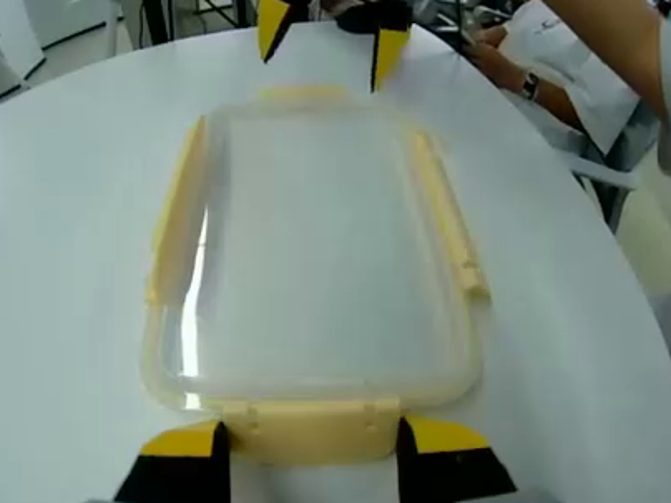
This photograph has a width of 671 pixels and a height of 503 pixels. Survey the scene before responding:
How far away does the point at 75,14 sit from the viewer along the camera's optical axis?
2584 millimetres

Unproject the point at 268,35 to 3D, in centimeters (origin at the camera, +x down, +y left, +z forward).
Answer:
(-14.7, 4.3, 20.2)

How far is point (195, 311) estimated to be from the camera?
0.486ft

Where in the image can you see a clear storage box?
(308, 254)

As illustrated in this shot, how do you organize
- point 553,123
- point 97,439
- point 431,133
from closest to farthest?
point 97,439 → point 431,133 → point 553,123

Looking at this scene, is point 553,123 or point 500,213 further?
point 553,123

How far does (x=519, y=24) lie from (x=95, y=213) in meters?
1.004

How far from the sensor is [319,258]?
0.549ft

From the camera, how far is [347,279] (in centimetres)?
16.1

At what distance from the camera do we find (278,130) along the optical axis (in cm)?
22.7

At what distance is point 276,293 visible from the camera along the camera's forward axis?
0.510ft

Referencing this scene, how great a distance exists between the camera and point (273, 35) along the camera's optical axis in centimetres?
20.1

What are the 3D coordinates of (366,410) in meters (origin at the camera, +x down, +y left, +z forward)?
(0.053, -0.011, 0.107)

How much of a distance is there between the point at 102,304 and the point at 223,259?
0.068 m

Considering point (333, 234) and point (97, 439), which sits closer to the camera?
point (97, 439)

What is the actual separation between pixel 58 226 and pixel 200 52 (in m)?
0.256

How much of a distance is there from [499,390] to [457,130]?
18.5cm

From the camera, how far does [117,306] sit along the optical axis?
0.477ft
